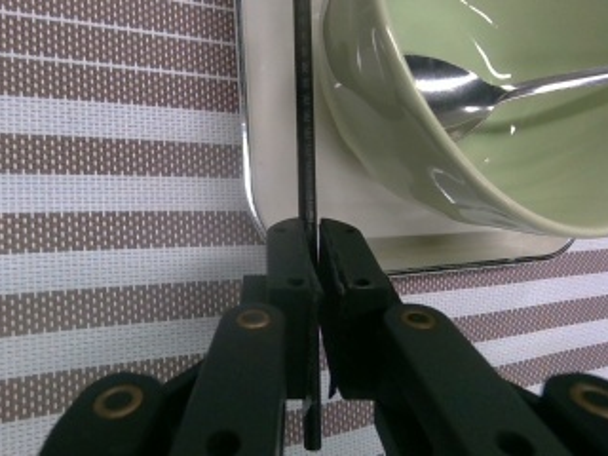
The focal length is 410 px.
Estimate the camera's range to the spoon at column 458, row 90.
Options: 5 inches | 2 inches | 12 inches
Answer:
5 inches
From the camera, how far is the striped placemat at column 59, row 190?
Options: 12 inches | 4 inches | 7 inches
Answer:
4 inches
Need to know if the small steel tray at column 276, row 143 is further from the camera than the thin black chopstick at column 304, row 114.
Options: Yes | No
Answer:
Yes
